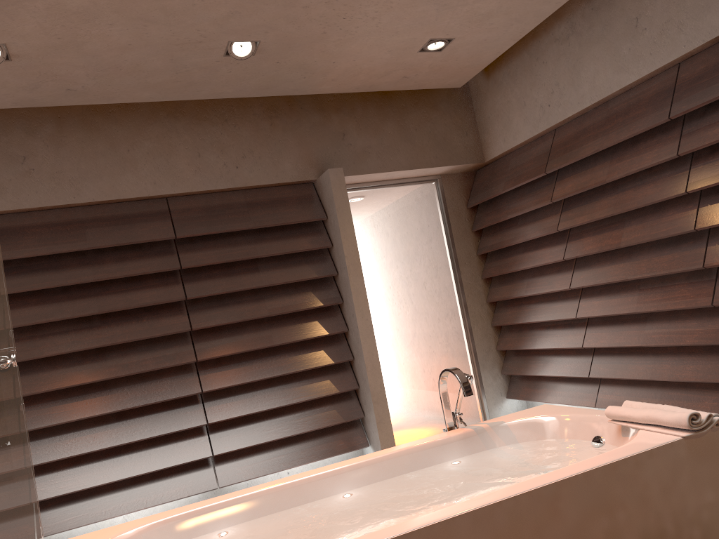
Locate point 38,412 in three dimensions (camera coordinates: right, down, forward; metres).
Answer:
(-1.77, 0.79, 3.43)

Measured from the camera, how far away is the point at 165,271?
3.83 m

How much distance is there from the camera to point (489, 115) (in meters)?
4.60

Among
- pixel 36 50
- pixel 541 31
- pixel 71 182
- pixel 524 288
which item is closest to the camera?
pixel 36 50

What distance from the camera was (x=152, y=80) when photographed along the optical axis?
3377 mm

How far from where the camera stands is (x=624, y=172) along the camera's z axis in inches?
134

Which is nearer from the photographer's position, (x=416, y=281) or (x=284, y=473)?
(x=284, y=473)

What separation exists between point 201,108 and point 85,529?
2.62 metres

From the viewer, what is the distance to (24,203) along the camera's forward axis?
3.58 meters

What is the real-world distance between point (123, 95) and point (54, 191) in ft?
2.32

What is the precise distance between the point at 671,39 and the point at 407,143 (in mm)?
1872

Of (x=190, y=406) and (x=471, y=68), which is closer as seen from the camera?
(x=190, y=406)

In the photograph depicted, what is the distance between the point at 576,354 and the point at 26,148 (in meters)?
3.63

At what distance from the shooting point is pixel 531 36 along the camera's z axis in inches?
160

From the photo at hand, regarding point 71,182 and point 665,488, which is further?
point 71,182

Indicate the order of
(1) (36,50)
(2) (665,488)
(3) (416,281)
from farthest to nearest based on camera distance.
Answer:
(3) (416,281) > (1) (36,50) > (2) (665,488)

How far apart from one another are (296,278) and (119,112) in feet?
4.90

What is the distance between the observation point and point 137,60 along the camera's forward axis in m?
3.12

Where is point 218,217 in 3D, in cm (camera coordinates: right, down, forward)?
(-89, -33, 394)

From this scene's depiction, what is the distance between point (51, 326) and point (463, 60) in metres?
2.95

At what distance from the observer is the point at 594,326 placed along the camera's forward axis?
3.90 meters

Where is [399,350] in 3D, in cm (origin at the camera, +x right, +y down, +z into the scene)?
(30, 60, 459)

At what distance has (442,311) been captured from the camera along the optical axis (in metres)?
4.76
